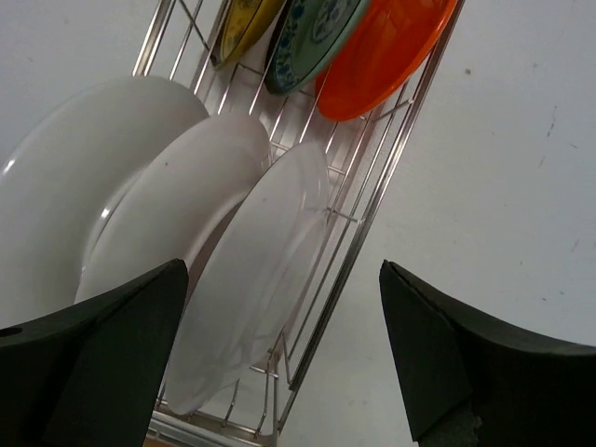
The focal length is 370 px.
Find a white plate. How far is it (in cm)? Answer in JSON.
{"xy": [243, 274], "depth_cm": 18.4}
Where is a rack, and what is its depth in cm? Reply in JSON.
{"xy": [247, 413], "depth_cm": 40.6}
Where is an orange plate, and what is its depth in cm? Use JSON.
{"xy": [387, 58], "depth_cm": 24.1}
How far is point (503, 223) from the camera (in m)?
0.400
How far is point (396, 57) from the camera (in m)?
0.234
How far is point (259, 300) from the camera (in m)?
0.197
